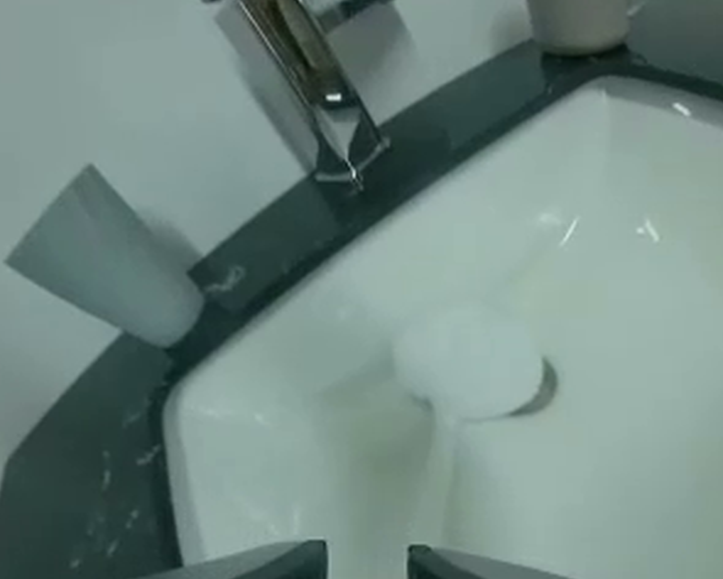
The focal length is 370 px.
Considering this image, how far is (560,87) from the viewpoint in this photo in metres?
0.31

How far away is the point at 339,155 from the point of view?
1.102 feet

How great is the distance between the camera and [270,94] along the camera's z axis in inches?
12.90

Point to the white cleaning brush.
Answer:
(466,364)

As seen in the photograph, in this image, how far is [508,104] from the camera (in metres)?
0.33

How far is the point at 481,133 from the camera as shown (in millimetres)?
313

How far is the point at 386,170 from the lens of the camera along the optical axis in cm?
33.0

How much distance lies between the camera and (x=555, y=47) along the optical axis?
0.34 meters

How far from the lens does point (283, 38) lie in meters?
0.27
